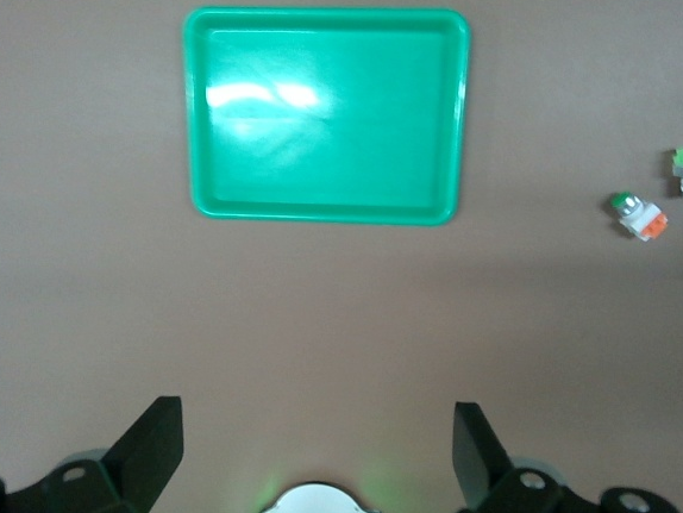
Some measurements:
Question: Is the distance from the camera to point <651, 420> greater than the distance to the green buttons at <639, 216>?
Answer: yes

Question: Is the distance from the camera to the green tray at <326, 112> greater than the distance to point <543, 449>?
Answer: no

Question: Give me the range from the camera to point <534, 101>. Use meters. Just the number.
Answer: 0.56

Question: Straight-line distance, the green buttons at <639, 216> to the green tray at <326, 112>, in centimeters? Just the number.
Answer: 41

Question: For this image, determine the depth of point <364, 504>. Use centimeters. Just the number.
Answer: 74

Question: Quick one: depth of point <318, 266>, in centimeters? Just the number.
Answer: 64

